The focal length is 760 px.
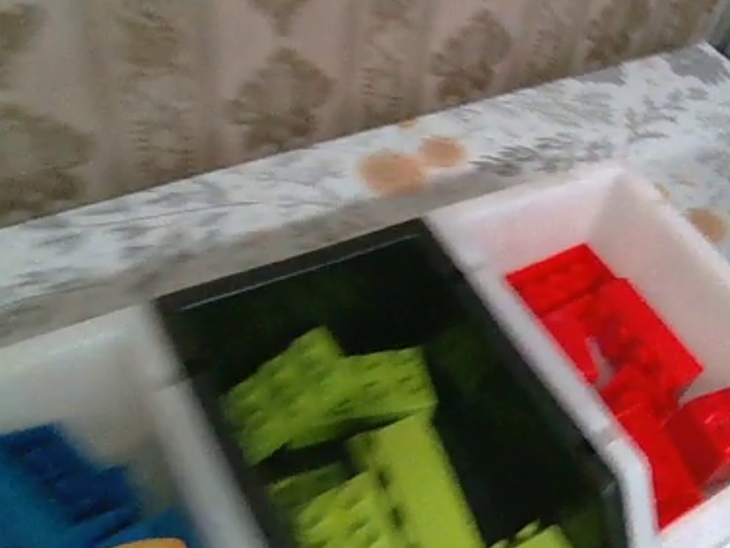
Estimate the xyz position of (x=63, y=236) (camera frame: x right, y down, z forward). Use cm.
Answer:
(-15.1, -1.9, 40.6)

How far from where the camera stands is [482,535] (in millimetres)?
318

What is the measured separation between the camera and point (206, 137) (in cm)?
45.0

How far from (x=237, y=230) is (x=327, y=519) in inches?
7.46

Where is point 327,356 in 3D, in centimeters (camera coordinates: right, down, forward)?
(-1.5, 3.5, 32.6)

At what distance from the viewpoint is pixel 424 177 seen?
466 millimetres

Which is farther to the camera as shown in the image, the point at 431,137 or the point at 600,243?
the point at 431,137

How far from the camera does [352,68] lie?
1.540 ft

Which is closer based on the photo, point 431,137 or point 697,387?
point 697,387

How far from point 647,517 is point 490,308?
0.100 metres

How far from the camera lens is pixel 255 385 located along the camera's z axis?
1.073 feet

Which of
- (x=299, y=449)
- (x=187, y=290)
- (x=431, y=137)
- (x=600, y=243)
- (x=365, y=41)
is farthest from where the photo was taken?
(x=431, y=137)

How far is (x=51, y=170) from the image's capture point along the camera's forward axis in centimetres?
41.5

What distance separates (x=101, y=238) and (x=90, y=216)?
16mm

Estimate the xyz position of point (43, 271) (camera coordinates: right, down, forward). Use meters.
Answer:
(-0.155, -0.001, 0.391)

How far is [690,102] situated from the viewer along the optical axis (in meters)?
0.556

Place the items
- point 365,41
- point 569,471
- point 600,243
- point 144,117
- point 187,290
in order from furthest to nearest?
point 365,41, point 144,117, point 600,243, point 187,290, point 569,471

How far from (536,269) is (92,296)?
0.221 m

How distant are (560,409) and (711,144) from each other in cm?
33.9

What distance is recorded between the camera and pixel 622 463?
0.859ft

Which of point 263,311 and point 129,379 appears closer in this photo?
point 129,379

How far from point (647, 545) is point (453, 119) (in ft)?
1.041

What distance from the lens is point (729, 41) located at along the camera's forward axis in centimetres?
62.8
